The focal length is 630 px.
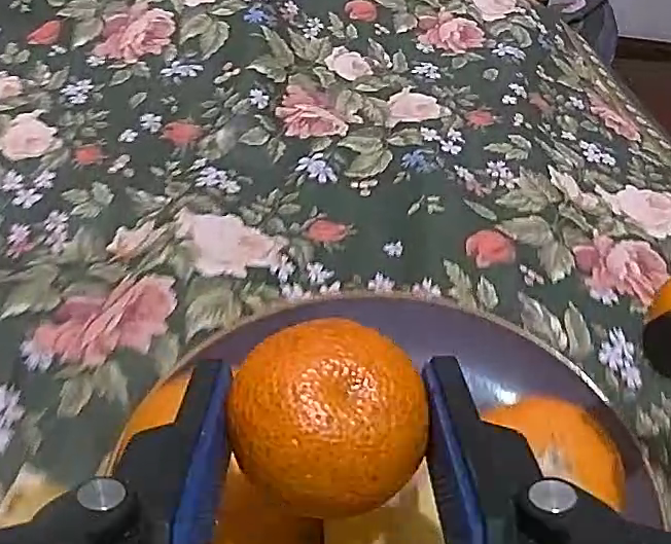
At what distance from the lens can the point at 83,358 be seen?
0.751 feet

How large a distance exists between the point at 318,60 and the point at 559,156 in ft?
0.603

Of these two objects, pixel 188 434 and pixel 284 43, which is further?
pixel 284 43

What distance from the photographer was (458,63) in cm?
46.2

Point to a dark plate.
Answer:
[474,335]

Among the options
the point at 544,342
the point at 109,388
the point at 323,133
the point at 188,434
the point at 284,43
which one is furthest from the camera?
the point at 284,43

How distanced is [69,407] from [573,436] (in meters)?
0.172

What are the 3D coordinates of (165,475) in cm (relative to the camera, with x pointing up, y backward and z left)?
(-2.9, -8.2, 2.3)

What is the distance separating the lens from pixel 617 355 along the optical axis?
10.37 inches

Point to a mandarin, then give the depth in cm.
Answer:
(327, 414), 9.9 cm

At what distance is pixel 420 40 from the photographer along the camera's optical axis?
1.577 ft

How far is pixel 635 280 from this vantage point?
29.8cm

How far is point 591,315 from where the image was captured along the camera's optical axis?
27.6 cm

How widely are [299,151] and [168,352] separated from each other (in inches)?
7.24

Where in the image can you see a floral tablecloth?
[227, 130]

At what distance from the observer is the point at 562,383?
237 mm

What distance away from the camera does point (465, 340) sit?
0.804 feet

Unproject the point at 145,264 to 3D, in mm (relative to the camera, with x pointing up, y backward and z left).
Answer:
(3, -281, 87)

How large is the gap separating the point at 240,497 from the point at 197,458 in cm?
7.2

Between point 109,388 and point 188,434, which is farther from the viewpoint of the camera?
point 109,388
